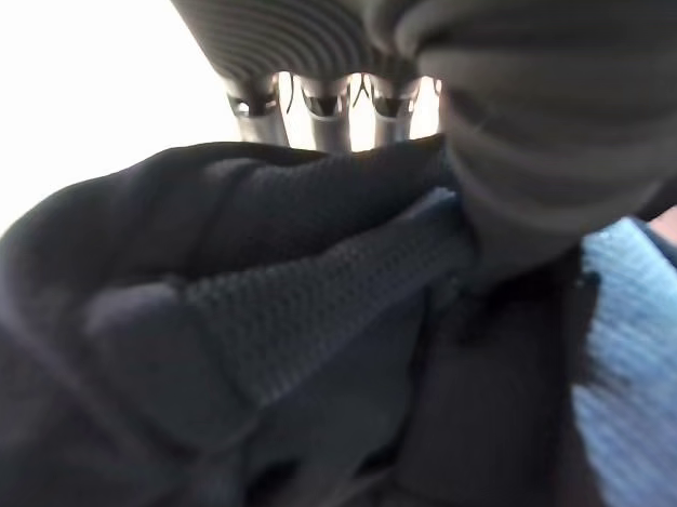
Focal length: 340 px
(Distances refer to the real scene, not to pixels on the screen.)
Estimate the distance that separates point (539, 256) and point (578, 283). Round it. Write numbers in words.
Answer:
One centimetre.
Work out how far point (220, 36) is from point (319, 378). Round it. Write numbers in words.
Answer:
Seven centimetres.
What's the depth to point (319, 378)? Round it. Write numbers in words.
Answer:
Six centimetres.
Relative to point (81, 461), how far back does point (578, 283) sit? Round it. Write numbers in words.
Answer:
Three centimetres.
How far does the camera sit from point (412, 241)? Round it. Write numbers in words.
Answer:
Six centimetres.
